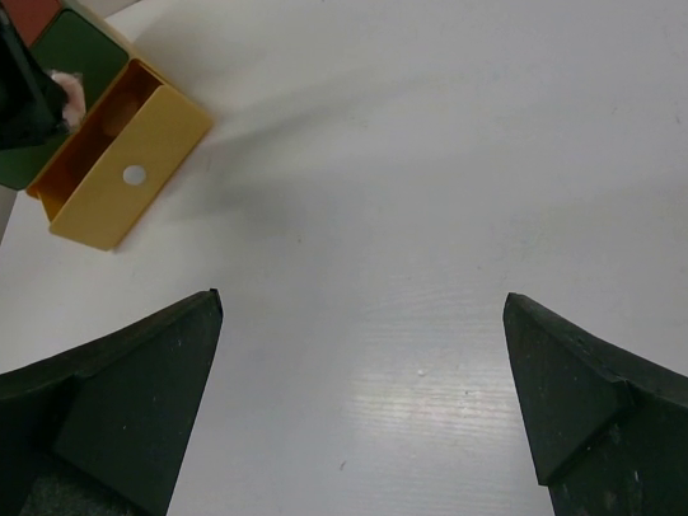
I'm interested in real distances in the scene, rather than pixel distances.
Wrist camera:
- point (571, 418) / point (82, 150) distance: 0.596 m
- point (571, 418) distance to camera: 0.093 m
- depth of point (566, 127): 0.332 m
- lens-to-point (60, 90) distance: 0.407 m
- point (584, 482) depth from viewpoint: 0.087 m
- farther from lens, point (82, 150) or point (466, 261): Point (82, 150)
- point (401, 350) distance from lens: 0.343 m
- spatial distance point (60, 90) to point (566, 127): 0.390 m
